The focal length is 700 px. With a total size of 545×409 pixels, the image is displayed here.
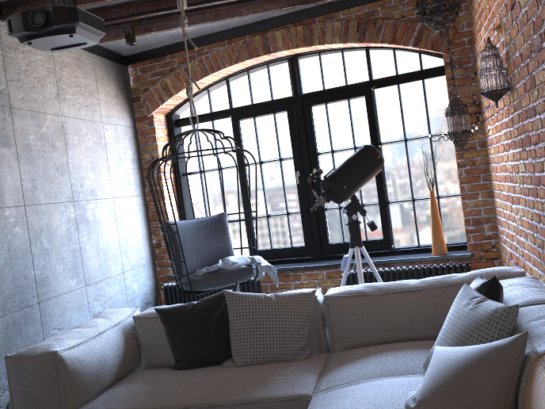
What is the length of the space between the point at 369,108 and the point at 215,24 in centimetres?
154

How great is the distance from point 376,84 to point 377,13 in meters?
0.62

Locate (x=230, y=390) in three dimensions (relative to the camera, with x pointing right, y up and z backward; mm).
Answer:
(-182, -814, -3075)

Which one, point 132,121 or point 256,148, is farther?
point 256,148

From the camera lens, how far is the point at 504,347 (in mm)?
2191

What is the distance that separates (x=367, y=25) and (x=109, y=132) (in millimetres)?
2471

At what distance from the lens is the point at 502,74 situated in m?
3.96

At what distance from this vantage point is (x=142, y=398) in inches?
124

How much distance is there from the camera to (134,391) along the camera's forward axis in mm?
3263

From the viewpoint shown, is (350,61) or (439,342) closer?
(439,342)

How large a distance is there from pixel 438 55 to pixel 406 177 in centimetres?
3834

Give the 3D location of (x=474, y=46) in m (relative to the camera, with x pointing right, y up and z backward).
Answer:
(1.54, 1.20, -5.32)

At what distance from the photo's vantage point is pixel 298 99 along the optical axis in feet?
21.2

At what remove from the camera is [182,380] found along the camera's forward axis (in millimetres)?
3293

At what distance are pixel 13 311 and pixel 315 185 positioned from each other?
2951mm

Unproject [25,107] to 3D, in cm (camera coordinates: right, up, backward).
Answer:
(-174, 68, -499)

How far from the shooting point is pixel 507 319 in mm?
2454

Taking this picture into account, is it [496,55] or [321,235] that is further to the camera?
[321,235]

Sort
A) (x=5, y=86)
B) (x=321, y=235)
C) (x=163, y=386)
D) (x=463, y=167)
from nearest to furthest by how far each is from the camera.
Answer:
(x=163, y=386) → (x=5, y=86) → (x=463, y=167) → (x=321, y=235)

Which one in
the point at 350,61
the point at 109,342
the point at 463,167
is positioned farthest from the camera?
the point at 350,61

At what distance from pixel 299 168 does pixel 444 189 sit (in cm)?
3785

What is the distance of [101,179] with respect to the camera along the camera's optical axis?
6075 mm

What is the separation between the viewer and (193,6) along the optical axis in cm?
508
